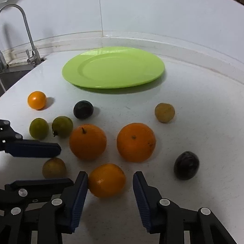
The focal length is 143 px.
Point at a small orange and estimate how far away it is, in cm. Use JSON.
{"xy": [106, 180], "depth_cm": 11.5}
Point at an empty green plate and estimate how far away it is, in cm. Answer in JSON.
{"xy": [113, 70], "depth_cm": 27.8}
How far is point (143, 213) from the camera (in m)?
0.078
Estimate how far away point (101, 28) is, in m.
0.342
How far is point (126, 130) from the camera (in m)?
0.143
